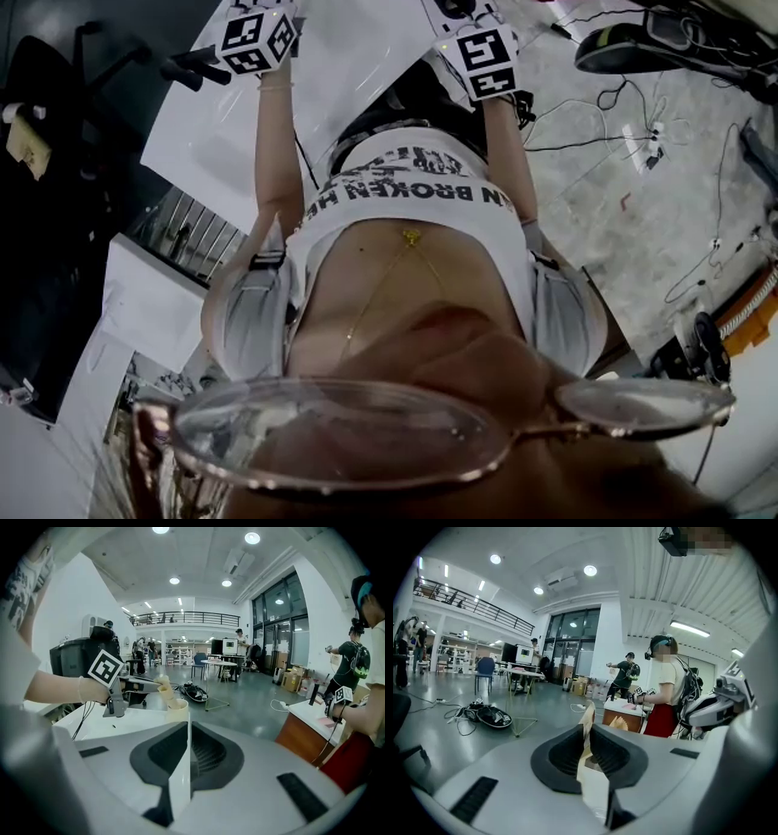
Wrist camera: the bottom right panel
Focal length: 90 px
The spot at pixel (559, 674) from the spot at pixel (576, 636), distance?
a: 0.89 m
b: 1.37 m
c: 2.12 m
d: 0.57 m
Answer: c
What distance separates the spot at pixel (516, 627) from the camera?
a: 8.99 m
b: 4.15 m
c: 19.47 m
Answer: b
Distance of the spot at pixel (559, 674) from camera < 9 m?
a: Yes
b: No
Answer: a
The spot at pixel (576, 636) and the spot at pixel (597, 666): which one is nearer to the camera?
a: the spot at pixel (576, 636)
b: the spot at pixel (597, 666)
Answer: b
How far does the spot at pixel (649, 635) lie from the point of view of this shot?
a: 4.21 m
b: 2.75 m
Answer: b
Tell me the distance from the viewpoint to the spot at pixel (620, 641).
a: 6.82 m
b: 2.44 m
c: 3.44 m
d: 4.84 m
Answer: c
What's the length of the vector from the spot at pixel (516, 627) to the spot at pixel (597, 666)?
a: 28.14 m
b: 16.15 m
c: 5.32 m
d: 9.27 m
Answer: c
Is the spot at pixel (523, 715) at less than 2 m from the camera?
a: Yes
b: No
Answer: a
